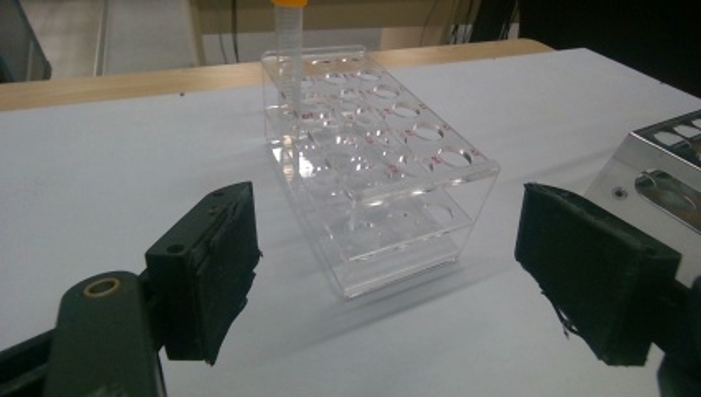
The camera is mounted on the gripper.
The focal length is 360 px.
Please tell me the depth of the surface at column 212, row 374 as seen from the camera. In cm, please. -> Roughly 15.9 cm from the viewpoint.
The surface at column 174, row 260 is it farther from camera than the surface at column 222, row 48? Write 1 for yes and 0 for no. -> 0
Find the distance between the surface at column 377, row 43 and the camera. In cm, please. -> I'd say 238.9 cm.
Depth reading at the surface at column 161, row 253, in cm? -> Close to 6.3 cm.
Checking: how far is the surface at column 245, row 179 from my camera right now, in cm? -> That's 25.8 cm.
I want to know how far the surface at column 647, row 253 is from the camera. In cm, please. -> The depth is 6.5 cm.
